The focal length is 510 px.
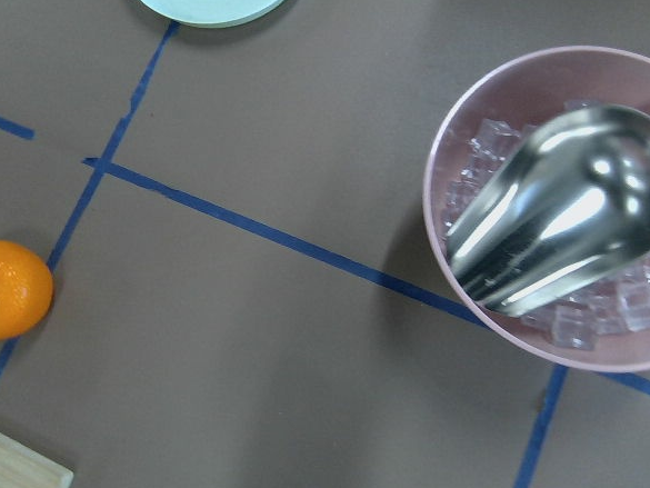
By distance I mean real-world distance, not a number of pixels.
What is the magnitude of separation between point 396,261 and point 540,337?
119mm

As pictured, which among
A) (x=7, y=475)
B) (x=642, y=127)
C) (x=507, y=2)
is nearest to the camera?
(x=642, y=127)

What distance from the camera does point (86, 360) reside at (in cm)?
41.2

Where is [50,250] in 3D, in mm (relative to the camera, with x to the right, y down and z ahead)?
(-233, 6, 431)

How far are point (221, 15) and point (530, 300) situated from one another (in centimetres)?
34.7

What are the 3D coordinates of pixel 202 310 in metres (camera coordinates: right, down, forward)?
(-0.099, 0.054, 0.413)

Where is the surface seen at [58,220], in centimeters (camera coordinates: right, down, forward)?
(-22.8, -2.0, 43.6)

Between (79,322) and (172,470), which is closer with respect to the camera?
(172,470)

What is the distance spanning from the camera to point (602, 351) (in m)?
0.329

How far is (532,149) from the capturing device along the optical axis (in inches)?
13.04

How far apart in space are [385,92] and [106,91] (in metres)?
0.247

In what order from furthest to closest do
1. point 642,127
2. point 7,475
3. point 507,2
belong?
1. point 507,2
2. point 7,475
3. point 642,127

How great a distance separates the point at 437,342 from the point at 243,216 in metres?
0.185

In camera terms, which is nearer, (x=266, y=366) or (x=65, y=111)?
(x=266, y=366)

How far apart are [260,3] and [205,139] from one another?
13.0 cm

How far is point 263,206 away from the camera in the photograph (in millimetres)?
426

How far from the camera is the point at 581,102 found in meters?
0.368

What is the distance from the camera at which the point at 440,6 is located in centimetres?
44.8

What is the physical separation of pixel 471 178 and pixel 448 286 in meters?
0.086

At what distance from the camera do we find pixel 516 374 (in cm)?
38.8

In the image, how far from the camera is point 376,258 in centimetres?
41.1

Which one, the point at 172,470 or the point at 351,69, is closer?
the point at 172,470

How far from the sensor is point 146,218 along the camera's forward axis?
43.1cm
